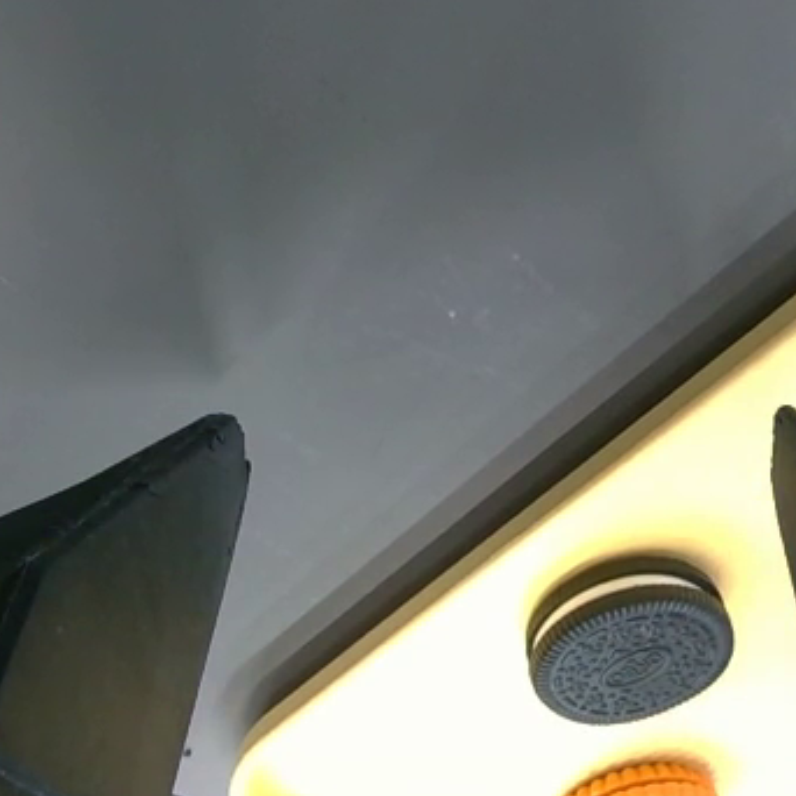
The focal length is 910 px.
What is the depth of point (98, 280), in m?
0.15
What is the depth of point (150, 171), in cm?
13.8
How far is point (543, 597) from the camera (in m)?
0.20
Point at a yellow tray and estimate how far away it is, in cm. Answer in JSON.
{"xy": [417, 757], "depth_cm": 22.6}
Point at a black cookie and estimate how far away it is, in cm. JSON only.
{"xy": [643, 634], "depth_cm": 19.5}
